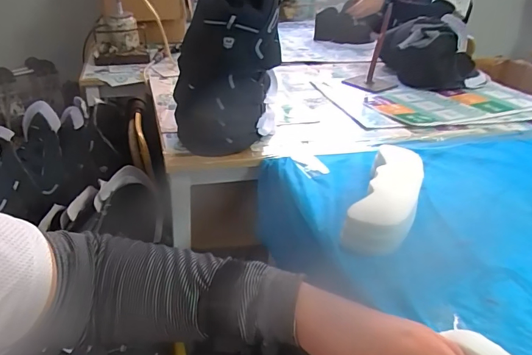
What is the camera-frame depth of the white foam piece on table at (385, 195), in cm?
64.2
